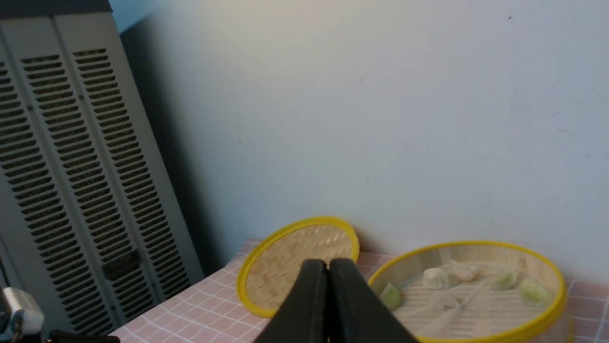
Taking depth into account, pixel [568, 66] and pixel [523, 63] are 2 inches apart.
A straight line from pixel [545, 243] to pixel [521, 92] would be 9 inches long.
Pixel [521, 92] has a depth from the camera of 23 inches.
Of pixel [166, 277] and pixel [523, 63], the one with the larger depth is pixel [166, 277].
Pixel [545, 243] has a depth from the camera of 26 inches.
